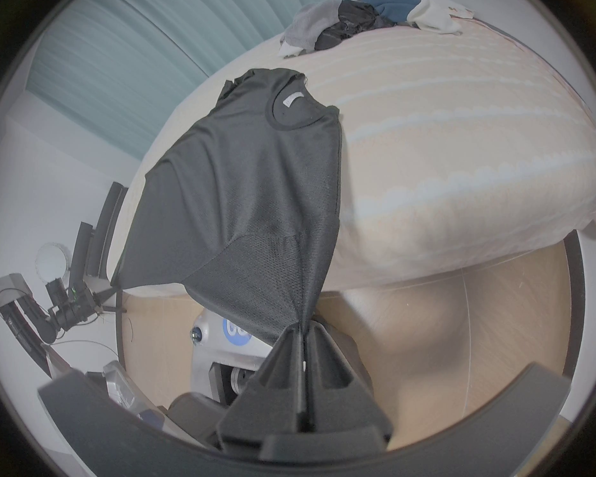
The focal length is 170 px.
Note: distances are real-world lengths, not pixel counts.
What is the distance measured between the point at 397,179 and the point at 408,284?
17.73 inches

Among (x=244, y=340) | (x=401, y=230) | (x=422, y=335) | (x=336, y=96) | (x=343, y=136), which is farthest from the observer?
(x=422, y=335)

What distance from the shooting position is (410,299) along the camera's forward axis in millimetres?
417

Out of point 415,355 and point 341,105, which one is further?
point 415,355

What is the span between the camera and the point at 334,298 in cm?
52.1

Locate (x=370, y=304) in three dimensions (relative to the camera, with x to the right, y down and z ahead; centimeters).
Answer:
(22.3, 20.2, 46.6)

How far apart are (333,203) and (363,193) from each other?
2.6 cm

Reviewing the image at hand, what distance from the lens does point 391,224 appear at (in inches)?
4.74

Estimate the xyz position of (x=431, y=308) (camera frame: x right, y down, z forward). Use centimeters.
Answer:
(39.0, 20.3, 37.9)

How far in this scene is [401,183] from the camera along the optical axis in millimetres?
114

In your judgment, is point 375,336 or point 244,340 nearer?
point 244,340

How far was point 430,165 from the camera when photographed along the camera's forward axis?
0.345 feet

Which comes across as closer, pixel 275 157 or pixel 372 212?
pixel 372 212

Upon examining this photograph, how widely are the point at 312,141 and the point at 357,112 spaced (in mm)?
66

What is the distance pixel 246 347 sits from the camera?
1.011 feet

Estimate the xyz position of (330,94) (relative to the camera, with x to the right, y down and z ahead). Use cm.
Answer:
(4.4, -19.7, 18.0)

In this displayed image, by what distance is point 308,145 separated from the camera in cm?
15.5

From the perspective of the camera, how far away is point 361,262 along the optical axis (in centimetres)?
15.0

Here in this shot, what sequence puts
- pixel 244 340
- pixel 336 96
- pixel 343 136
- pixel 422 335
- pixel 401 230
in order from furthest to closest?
pixel 422 335 > pixel 244 340 > pixel 336 96 > pixel 343 136 > pixel 401 230

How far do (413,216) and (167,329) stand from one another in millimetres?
1323

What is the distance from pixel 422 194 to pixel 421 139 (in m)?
0.05

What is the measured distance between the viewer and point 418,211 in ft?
0.36

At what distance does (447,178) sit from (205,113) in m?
0.60
